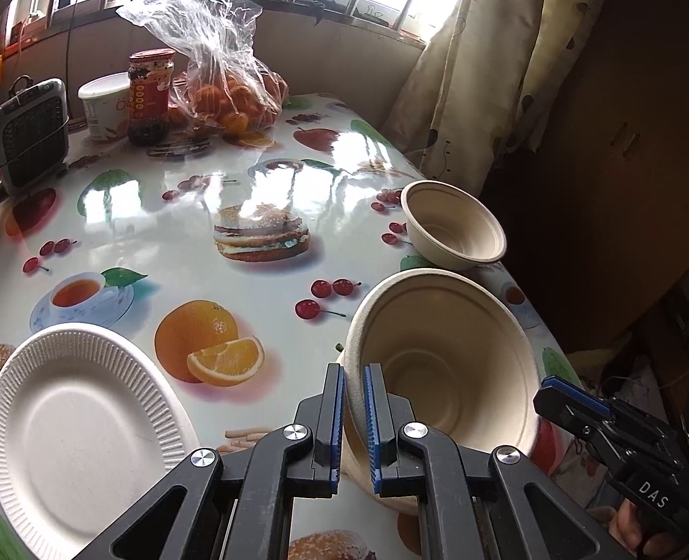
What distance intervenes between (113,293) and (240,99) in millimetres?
325

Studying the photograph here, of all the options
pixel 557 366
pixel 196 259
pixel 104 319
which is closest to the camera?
pixel 104 319

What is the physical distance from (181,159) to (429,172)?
478 millimetres

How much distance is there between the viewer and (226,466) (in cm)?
6.7

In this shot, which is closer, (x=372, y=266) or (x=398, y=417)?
(x=398, y=417)

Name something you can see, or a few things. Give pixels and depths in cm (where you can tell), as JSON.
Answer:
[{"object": "curtain", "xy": [480, 77], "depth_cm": 45.2}, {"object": "white tub", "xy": [105, 106]}, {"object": "red-labelled jar", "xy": [151, 96], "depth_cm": 27.7}, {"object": "small grey heater", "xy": [31, 130]}, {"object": "table", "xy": [236, 174], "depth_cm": 32.9}]

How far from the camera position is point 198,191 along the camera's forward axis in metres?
0.292

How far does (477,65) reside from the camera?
0.438m

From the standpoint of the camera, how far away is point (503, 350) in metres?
0.170

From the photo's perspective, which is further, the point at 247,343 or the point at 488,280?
the point at 488,280

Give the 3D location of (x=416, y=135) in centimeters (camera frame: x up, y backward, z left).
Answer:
(39.4, -72.8, -19.3)

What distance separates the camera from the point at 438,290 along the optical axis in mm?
174

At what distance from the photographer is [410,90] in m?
0.657

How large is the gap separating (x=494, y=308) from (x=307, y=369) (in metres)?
0.136

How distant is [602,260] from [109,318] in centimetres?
108.2

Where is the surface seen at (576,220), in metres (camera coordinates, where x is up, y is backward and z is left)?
(0.199, -0.719, -0.726)

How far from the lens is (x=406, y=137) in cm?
74.1

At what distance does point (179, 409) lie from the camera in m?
0.137
